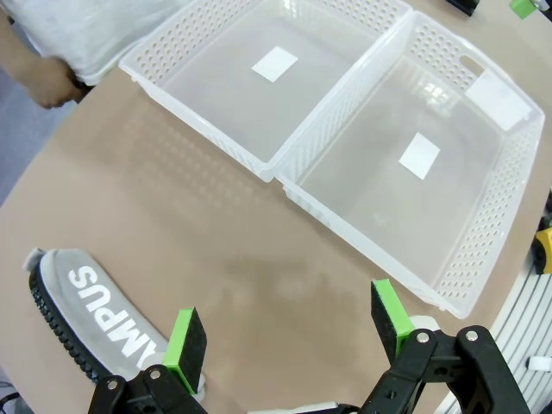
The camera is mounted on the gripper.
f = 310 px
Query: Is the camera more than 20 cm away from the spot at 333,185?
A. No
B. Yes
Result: B.
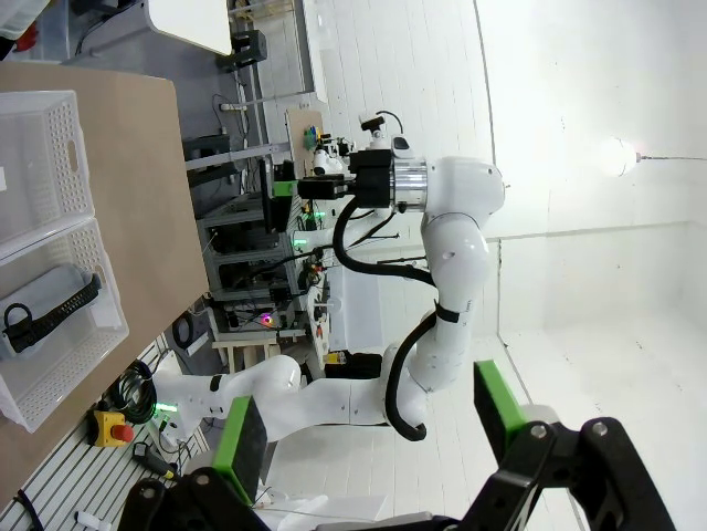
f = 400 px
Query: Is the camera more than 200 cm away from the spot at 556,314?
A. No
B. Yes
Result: B.
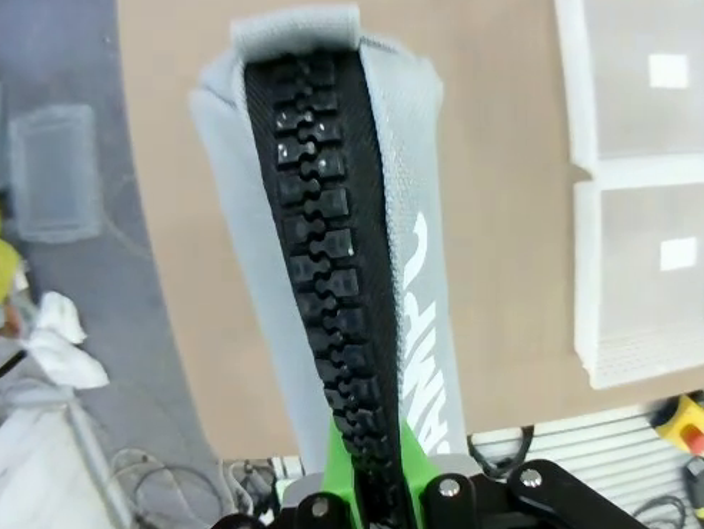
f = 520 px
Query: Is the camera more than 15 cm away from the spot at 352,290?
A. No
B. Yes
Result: A.
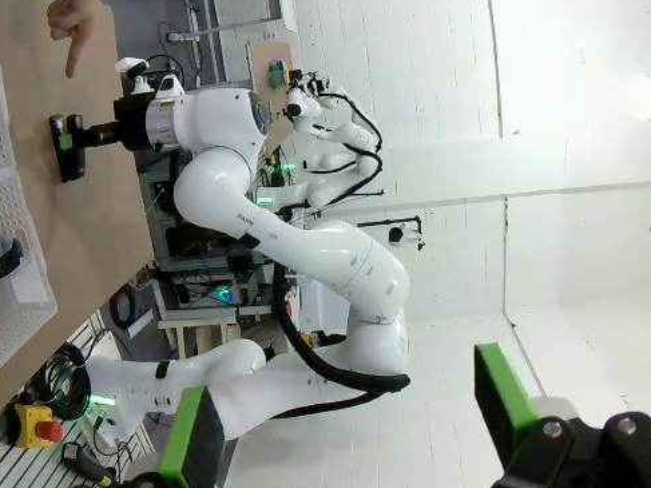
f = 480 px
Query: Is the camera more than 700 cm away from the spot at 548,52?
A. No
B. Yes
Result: A.
